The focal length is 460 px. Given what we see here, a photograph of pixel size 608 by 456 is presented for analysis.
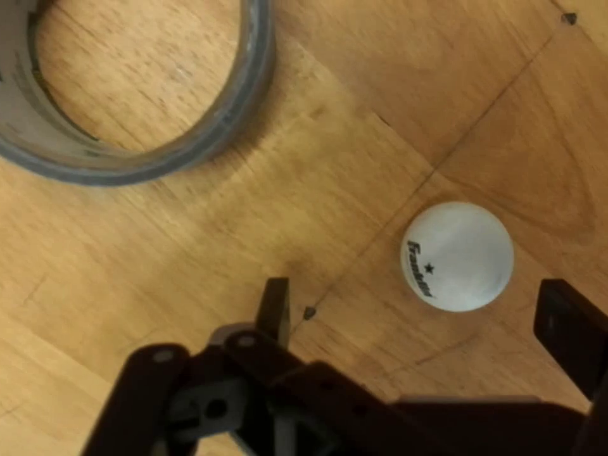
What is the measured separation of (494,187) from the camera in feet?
0.607

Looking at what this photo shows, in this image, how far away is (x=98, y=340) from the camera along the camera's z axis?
0.192 meters

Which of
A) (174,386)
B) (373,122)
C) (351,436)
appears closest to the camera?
(351,436)

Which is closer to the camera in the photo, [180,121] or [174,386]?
[174,386]

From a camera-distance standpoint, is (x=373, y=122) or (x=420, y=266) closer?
(x=420, y=266)

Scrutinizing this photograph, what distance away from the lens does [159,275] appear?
0.187 meters

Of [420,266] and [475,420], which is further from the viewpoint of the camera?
[420,266]

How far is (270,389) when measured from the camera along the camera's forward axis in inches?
3.73

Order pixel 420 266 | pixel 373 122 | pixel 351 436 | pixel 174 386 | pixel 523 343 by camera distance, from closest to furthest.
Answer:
pixel 351 436 → pixel 174 386 → pixel 420 266 → pixel 373 122 → pixel 523 343

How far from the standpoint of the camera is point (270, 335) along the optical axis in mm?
124

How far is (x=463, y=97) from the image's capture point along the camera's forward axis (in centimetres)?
17.7

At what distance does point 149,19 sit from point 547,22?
147 millimetres

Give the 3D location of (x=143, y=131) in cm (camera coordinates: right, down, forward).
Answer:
(-5.9, -3.6, 17.6)

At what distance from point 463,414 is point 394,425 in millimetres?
21

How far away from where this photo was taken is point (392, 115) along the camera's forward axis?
0.178 metres

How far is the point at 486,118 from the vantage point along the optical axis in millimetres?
179

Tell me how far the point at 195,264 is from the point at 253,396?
0.290 ft

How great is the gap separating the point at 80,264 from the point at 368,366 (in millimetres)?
124

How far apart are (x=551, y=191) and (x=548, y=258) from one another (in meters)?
0.028

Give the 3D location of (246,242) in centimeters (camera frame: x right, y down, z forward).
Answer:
(-2.3, 0.6, 18.6)

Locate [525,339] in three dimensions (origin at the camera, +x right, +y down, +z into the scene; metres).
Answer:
(0.097, 0.049, 0.199)

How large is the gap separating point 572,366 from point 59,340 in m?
0.187

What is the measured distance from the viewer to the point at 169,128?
0.176 meters
